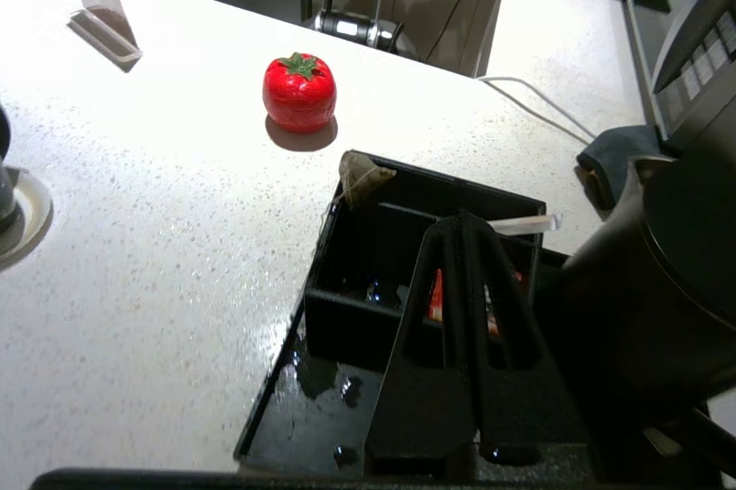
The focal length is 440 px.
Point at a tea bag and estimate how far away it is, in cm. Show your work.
Position in the image: (364, 175)
Endpoints: (343, 155), (373, 191)
Span in pixels = sqrt((373 - 343)**2 + (191 - 155)**2) = 47 px
True span ~ 3.4 cm
Depth = focal length * true span / span in pixels = 440 * 3.4 / 47 = 31.8 cm
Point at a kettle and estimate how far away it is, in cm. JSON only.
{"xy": [695, 300], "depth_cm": 21.8}
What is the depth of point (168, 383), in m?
0.31
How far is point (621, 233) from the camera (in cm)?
26.1
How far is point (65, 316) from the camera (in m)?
0.33
